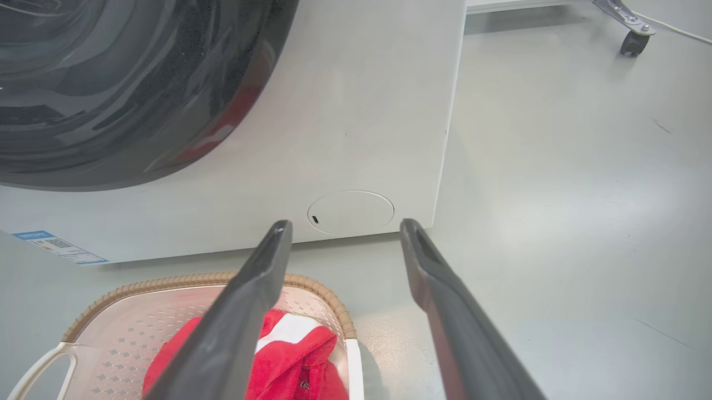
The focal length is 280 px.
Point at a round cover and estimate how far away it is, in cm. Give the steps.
Location: (350, 212)
Edge pixels: (307, 215), (393, 210)
Apparent size = √((393 − 307)² + (215 − 210)²) = 86 px
Physical size ≈ 12.1 cm
Distance = focal length × physical size / apparent size = 280 × 12.1 / 86 = 39.4 cm
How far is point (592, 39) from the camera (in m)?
0.722
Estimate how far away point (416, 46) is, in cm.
21.4
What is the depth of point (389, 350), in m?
0.360
